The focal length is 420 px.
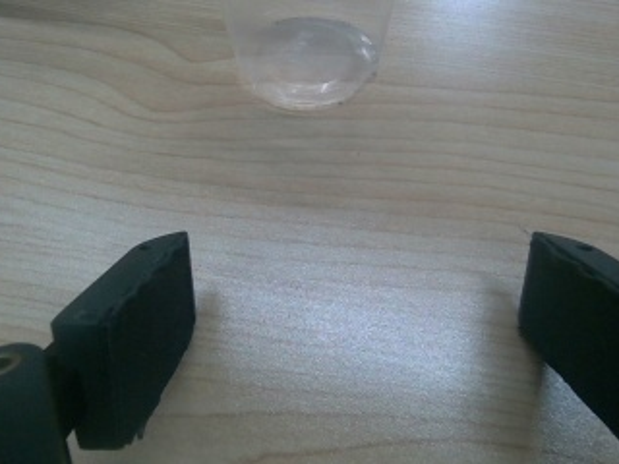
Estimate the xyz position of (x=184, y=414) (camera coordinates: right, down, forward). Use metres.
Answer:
(-0.028, 0.041, 0.095)

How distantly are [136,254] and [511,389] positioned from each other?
0.087 metres

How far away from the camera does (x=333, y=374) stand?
0.098m

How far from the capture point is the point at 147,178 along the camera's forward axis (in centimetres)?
12.6

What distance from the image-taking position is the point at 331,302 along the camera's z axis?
0.106 metres

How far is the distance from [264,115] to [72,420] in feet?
0.334

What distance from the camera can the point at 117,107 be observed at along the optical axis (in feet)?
0.459

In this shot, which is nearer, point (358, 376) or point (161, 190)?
point (358, 376)

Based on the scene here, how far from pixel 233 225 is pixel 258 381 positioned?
0.043m

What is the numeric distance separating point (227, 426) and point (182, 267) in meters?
0.038

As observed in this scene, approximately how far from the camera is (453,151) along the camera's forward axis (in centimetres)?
12.8

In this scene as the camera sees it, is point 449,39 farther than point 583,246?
Yes

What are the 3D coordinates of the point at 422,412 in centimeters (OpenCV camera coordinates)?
(2.6, 4.1, 9.3)

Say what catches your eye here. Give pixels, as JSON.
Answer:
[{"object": "clear plastic cup", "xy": [308, 58]}]

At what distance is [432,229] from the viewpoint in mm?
115

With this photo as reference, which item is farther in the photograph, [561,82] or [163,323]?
[561,82]

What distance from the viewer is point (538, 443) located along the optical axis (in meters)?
0.090

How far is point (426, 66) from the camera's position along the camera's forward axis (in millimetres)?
146
